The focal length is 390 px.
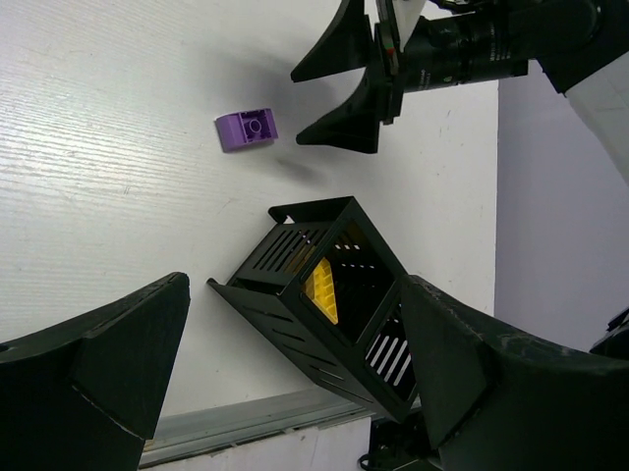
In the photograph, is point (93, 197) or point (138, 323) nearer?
point (138, 323)

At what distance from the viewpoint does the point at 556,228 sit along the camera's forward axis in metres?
0.70

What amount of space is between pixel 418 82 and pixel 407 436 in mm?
457

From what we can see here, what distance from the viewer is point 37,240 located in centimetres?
29.4

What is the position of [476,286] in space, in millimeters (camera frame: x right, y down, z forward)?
(299, 83, 679)

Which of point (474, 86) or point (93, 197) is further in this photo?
point (474, 86)

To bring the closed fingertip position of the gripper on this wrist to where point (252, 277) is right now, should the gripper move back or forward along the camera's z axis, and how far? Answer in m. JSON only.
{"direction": "forward", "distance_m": 0.201}

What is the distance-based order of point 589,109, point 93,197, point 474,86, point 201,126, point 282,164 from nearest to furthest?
point 589,109 < point 93,197 < point 201,126 < point 282,164 < point 474,86

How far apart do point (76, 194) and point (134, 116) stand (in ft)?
0.28

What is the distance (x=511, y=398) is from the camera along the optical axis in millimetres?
69

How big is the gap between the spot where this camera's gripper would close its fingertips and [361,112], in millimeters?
229

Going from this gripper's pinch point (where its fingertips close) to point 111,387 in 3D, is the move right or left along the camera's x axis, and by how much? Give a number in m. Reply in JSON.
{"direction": "left", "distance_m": 0.042}

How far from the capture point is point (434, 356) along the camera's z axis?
11.0 centimetres

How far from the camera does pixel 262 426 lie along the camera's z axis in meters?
0.41

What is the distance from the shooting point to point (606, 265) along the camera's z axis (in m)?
0.64

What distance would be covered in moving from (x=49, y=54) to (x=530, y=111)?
786 millimetres

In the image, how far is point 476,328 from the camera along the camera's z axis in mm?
90

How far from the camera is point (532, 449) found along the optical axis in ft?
0.21

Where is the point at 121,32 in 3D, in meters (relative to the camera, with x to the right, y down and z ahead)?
(-0.161, -0.179, 0.331)

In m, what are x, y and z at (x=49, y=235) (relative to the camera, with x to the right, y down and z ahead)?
(-0.201, -0.003, 0.299)

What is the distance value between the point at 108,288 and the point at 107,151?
0.381ft

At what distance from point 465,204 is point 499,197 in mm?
175

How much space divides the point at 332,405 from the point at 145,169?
0.34 m

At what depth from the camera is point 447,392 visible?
0.329ft

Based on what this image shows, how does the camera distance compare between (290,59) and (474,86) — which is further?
(474,86)

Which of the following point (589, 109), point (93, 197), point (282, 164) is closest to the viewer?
point (589, 109)

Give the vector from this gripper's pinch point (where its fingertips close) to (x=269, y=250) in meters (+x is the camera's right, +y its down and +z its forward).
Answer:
(-0.030, -0.006, 0.219)
